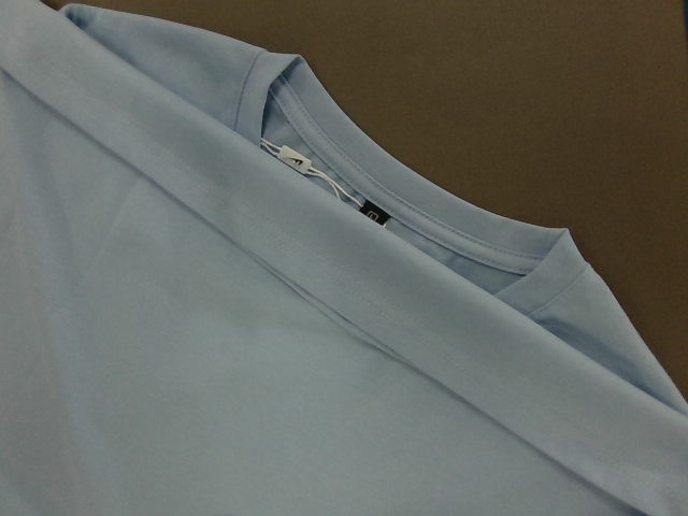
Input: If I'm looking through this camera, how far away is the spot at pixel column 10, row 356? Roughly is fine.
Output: Relative to the camera, the spot at pixel column 10, row 356 sits at a depth of 12 in.
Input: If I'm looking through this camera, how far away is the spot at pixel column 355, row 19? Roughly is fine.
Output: Relative to the camera, the spot at pixel column 355, row 19 sits at a depth of 10 in.
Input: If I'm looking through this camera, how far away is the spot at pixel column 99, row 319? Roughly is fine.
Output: Relative to the camera, the spot at pixel column 99, row 319 sits at a depth of 11 in.
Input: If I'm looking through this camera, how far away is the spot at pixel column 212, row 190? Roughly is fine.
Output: Relative to the camera, the spot at pixel column 212, row 190 sits at a depth of 11 in.
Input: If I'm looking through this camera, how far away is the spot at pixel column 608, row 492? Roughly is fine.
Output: Relative to the camera, the spot at pixel column 608, row 492 sits at a depth of 10 in.
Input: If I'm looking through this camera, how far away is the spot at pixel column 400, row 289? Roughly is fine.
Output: Relative to the camera, the spot at pixel column 400, row 289 sits at a depth of 10 in.
